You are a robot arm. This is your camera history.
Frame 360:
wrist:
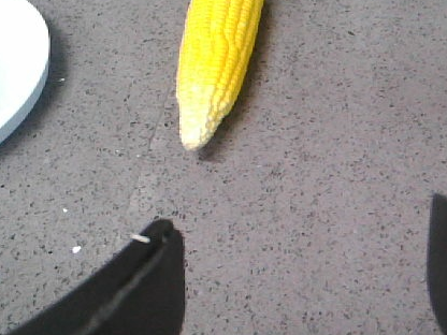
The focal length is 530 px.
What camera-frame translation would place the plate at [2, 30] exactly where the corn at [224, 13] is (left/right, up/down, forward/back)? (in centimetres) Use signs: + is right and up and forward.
17.1, 0.5, -4.4

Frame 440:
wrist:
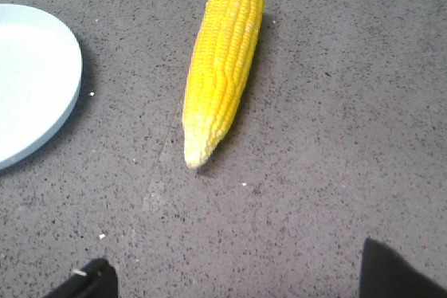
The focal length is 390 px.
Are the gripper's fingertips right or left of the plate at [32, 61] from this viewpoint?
right

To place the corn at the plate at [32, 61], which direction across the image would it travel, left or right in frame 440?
left

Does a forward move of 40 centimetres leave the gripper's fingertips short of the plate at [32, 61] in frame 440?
no

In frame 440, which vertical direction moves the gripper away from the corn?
down

